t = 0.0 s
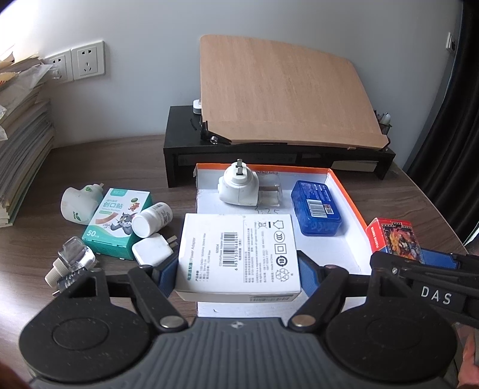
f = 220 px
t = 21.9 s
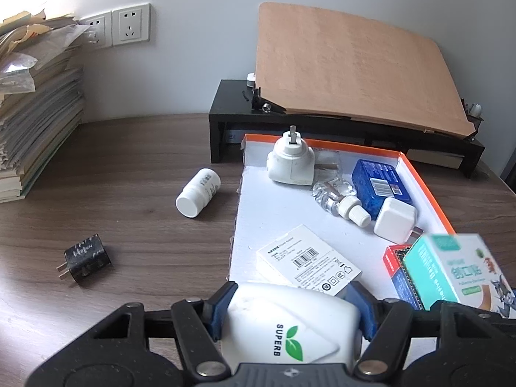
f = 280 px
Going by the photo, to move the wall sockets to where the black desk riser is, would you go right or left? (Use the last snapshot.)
right
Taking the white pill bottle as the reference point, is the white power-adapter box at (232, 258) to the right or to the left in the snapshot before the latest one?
right
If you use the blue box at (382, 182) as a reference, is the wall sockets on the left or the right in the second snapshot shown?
left
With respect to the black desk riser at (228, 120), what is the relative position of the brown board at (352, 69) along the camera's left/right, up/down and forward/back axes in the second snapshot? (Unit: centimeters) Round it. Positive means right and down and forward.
[18, -11, 5]
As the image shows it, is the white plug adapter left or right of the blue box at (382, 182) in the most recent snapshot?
left
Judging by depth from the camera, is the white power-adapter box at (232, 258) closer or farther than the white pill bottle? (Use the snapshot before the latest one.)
closer
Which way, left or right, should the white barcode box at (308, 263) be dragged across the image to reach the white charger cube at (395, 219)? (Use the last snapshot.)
right
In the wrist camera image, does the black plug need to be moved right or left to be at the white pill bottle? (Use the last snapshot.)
right
